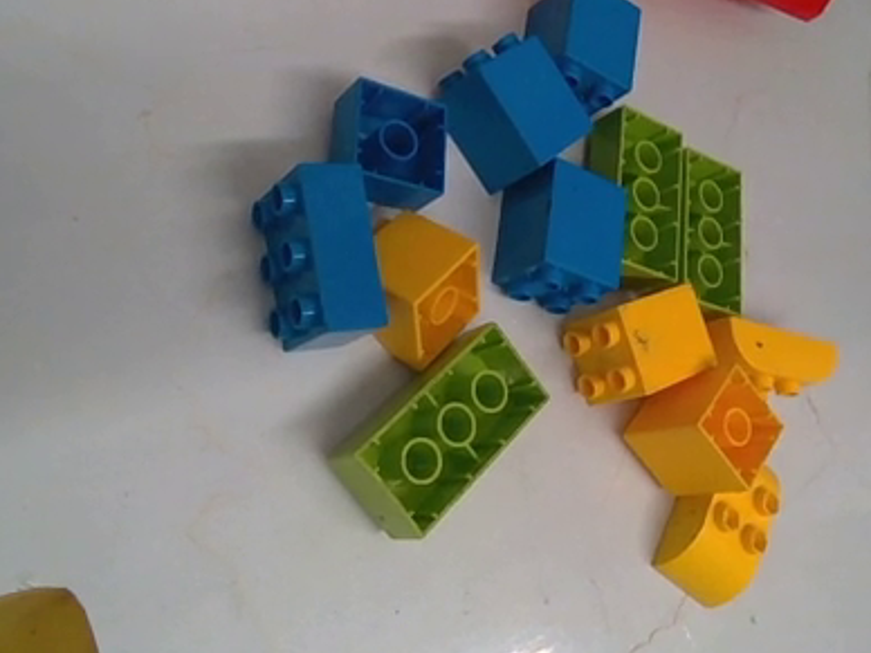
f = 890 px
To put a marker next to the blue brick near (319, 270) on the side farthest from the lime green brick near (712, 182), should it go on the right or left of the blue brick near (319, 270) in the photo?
left
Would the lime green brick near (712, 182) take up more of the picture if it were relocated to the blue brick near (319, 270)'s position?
yes
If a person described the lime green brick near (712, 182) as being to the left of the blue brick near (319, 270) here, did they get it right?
no
